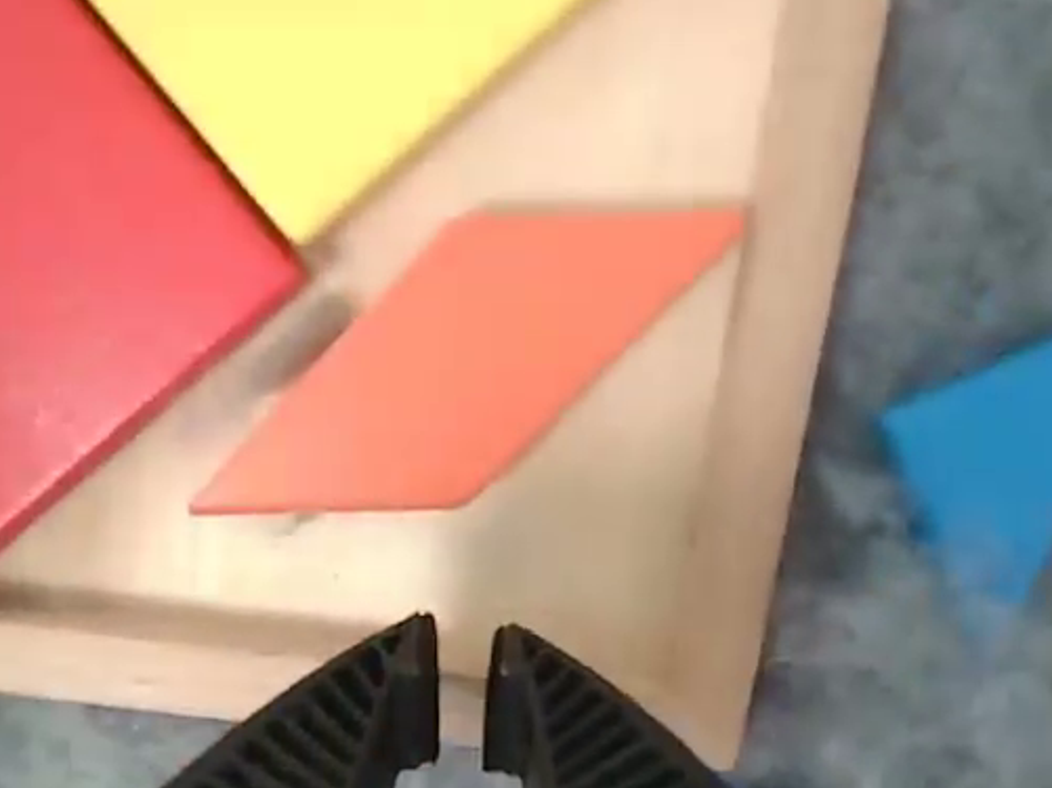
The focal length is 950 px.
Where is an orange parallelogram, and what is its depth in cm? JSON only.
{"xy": [473, 351], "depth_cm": 11.6}
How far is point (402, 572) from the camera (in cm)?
12.7
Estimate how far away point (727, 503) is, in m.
0.119
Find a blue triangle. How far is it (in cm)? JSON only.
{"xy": [1017, 467], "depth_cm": 11.0}
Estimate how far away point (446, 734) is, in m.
0.132
